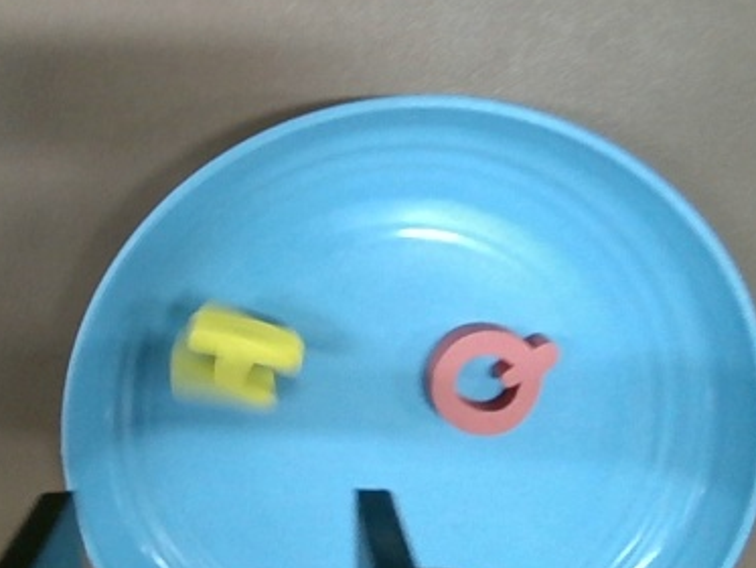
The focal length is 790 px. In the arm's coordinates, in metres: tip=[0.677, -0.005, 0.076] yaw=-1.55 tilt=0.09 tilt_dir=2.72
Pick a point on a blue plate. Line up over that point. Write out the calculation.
Blue plate: pixel (378, 224)
Going straight down, the gripper lands at: (236, 402)
Error right in the picture ≈ 0.041 m
Error up in the picture ≈ 0.050 m
Picture right, in the arm's axes = (cos(yaw), sin(yaw)) = (cos(-1.55), sin(-1.55)) = (0.021, -1.000)
Picture up, in the arm's axes = (-sin(yaw), cos(yaw)) = (1.000, 0.021)
Move = error right × picture right + error up × picture up = 0.041 × (0.021, -1.000) + 0.050 × (1.000, 0.021) = (0.051, -0.040) m
New position = tip + move = (0.677, -0.005) + (0.051, -0.040) = (0.728, -0.045) m
Length of the move = √(0.051² + (-0.040)²) = 0.065 m
Lined up before moving (within 0.02 m)? 0.065 ≥ 0.02, so no
